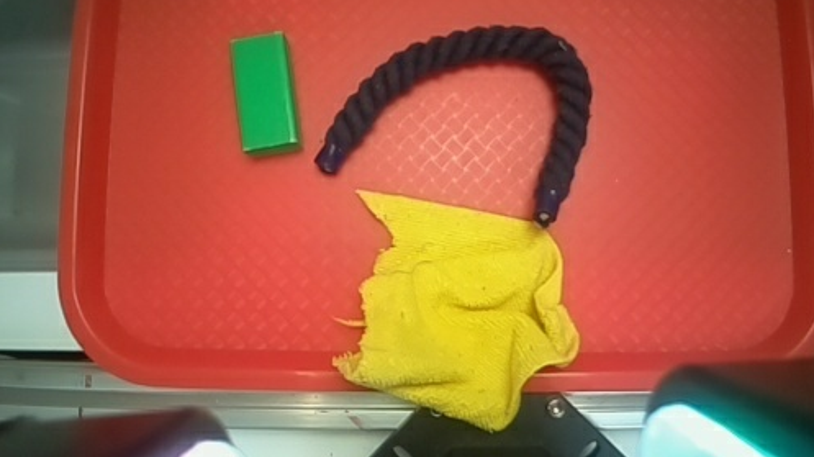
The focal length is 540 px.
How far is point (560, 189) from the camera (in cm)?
27.1
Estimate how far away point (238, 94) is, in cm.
27.1
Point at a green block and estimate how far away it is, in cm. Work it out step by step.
Position in the image: (266, 92)
Edges: (257, 37), (272, 152)
Size in the image = √((272 - 257)² + (152 - 37)²) = 116 px
Actual size ≈ 6.1 cm
Distance from the camera = focal length × actual size / size in the image = 540 × 6.1 / 116 = 28.4 cm
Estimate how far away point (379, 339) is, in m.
0.246
